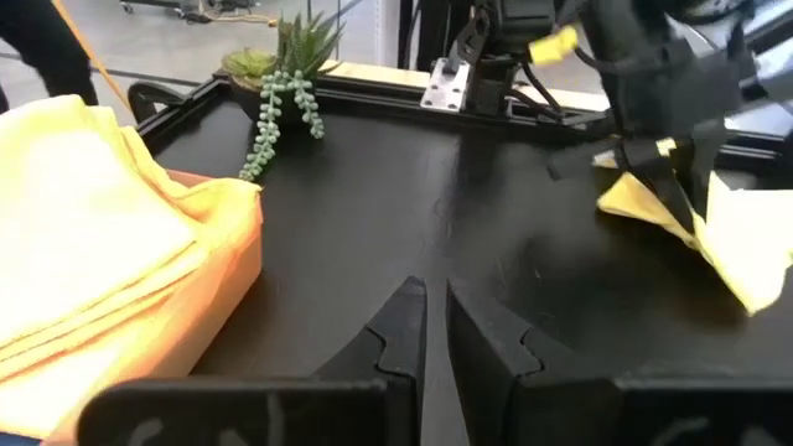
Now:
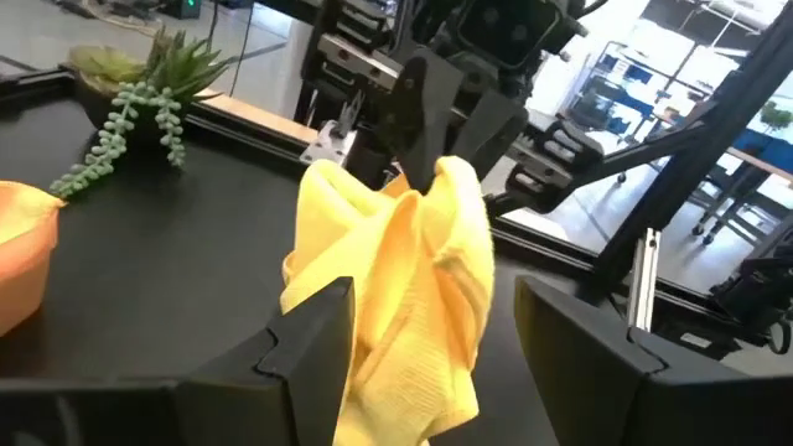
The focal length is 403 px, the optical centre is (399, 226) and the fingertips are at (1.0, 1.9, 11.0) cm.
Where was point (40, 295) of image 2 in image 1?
[260, 261]
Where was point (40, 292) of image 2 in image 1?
[260, 259]
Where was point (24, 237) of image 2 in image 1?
[244, 218]
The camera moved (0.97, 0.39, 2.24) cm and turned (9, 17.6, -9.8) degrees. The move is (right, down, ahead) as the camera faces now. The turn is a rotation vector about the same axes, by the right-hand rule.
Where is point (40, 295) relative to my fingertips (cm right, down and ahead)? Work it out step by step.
In image 1: (260, 261)
Lens distortion: too large to triangulate
Depth by eye: about 23.2 cm
Right of the camera: about -21.0 cm
Down from the camera: about 4.0 cm
Offset = (right, down, depth) - fingertips = (-21.0, 4.0, 23.2) - (1.0, 1.9, 11.0) = (-22.0, 2.1, 12.2) cm
Between the fingers? no
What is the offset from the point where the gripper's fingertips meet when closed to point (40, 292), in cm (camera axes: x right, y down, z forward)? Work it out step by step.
In image 1: (260, 259)
Lens distortion: too large to triangulate
Depth by eye: about 23.0 cm
Right of the camera: about -20.8 cm
Down from the camera: about 3.8 cm
Offset = (right, down, depth) - fingertips = (-20.8, 3.8, 23.0) - (1.0, 1.9, 11.0) = (-21.8, 1.9, 12.0) cm
Between the fingers? no
